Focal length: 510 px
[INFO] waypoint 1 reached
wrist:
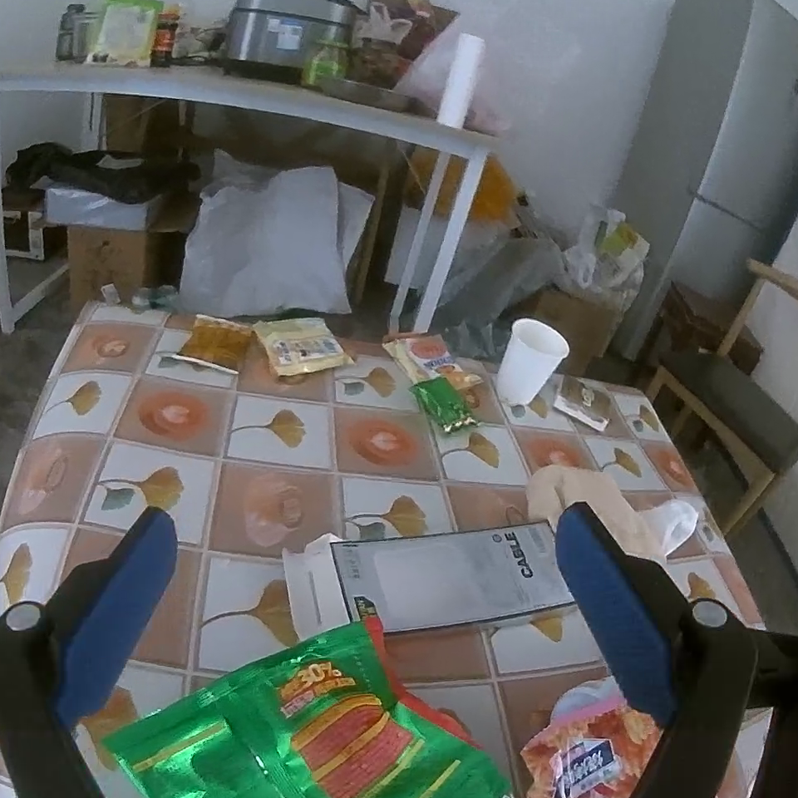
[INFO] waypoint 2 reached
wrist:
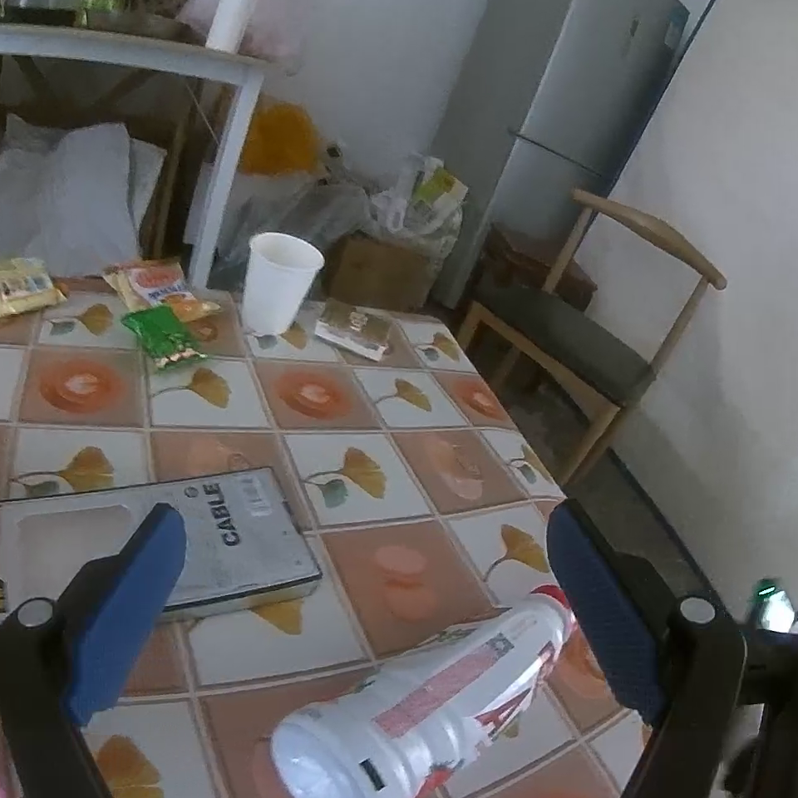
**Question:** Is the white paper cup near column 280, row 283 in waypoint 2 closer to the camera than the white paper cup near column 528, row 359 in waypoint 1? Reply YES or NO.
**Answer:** YES.

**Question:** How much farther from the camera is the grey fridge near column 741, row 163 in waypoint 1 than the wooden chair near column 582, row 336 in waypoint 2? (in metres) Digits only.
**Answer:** 0.310

